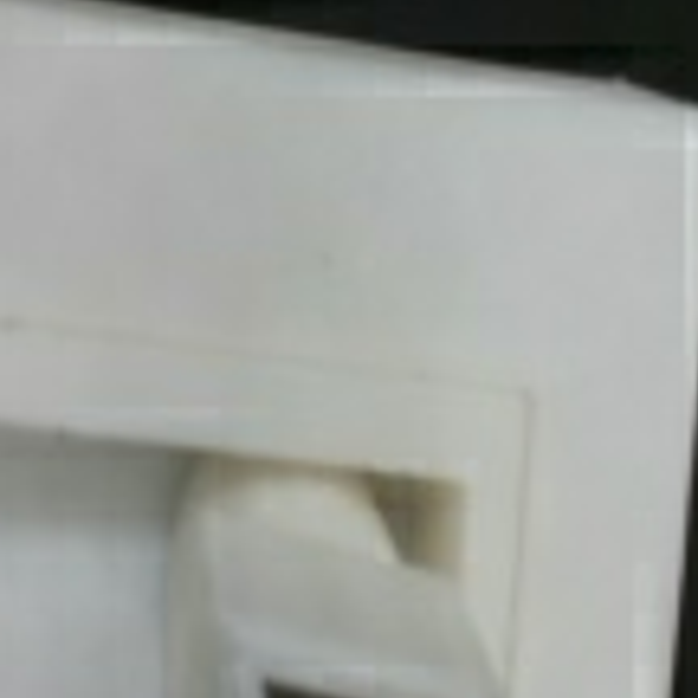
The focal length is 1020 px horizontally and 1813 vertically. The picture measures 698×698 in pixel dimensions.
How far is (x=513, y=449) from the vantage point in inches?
4.84

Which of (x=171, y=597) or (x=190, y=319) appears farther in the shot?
(x=171, y=597)

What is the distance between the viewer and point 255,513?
12.3 cm

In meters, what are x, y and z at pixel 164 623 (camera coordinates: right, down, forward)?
(-0.027, 0.022, 0.146)

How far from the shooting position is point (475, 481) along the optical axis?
123 mm

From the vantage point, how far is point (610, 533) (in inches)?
4.96

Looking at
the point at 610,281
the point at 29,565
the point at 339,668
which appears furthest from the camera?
the point at 29,565

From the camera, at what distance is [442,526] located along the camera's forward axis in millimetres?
125

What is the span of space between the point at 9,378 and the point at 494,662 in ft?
0.199

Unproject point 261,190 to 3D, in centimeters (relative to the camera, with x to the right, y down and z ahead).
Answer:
(-1.0, -1.0, 11.5)

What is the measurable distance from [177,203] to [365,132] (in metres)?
0.022

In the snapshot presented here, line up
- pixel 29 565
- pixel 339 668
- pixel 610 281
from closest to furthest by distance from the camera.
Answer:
1. pixel 339 668
2. pixel 610 281
3. pixel 29 565

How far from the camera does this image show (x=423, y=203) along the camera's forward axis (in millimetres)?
118

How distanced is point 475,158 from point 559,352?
0.017m

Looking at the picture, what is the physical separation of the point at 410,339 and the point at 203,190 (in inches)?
1.02

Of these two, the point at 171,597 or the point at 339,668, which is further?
the point at 171,597

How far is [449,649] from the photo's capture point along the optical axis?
102mm

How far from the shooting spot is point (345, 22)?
142 mm

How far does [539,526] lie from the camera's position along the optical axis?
12.5 cm

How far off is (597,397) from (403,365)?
0.024 meters

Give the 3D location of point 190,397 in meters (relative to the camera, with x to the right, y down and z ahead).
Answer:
(-0.018, 0.003, 0.117)
